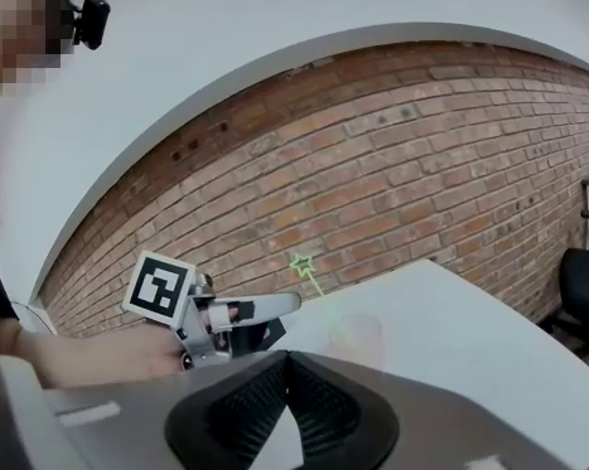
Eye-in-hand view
### What distance is the cup from the camera at? It may not be in the frame, in which case answer "skip".
23.2 cm

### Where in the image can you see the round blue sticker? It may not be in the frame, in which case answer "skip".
skip

